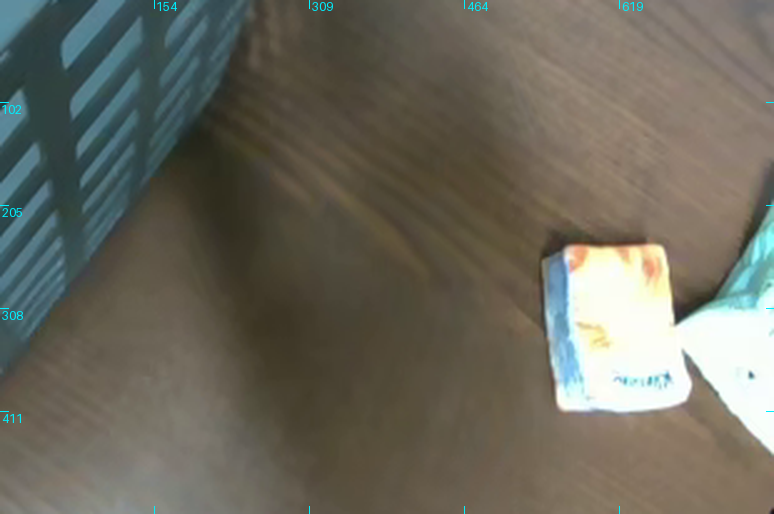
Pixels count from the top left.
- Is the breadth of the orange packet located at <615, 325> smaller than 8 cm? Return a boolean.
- True
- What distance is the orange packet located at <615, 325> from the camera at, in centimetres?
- 37 cm
